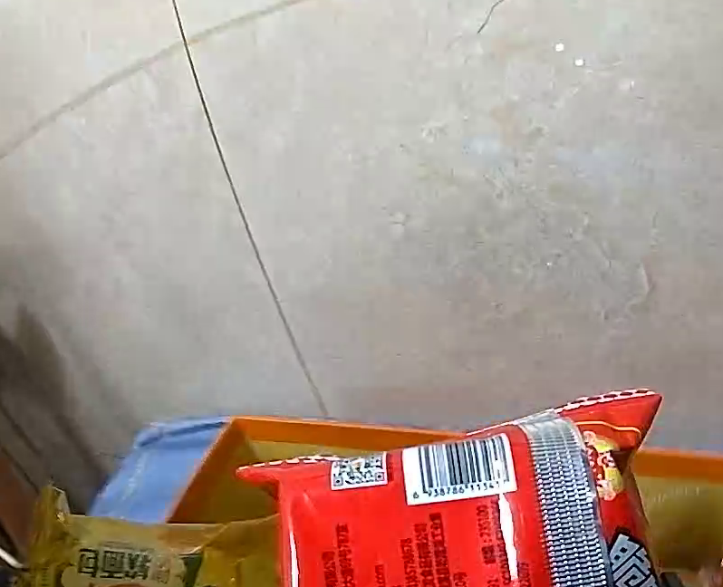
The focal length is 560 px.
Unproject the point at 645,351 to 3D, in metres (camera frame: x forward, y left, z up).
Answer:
(0.276, -0.154, -0.027)

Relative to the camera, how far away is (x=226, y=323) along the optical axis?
0.409m

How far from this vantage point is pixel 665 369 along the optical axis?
0.901 feet

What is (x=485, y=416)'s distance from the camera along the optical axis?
1.150ft

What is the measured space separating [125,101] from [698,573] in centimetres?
44.9

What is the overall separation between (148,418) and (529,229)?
43.9cm

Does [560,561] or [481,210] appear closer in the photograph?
[560,561]

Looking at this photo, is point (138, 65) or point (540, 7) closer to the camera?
point (540, 7)

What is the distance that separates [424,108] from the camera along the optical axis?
263 mm

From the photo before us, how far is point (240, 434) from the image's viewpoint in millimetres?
329

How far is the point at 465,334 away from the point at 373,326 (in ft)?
0.196

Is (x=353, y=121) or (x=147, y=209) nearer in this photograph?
(x=353, y=121)

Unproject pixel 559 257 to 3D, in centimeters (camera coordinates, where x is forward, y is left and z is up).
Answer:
(27.4, -9.9, 2.1)

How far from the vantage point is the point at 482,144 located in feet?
0.855

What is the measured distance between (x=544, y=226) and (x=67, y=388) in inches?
22.16

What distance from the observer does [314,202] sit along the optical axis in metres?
0.321

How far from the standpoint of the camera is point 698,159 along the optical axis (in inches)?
8.46

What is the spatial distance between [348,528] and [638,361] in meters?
0.245

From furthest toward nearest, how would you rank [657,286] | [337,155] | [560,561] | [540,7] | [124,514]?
1. [124,514]
2. [337,155]
3. [657,286]
4. [540,7]
5. [560,561]

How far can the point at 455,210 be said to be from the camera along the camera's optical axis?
0.937 feet

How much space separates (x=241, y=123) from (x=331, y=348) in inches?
6.31

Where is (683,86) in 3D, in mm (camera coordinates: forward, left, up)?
(203, -129, 99)

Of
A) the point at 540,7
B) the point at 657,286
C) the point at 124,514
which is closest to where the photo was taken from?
the point at 540,7
